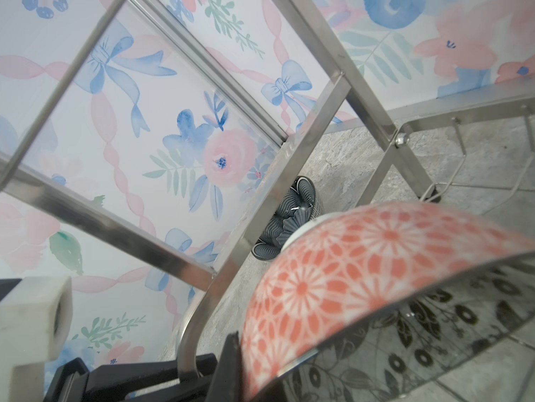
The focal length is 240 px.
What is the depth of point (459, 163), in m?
0.222
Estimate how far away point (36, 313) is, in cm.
10.2
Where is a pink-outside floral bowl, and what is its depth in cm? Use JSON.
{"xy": [406, 284], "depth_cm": 4.8}
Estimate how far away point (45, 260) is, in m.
0.456
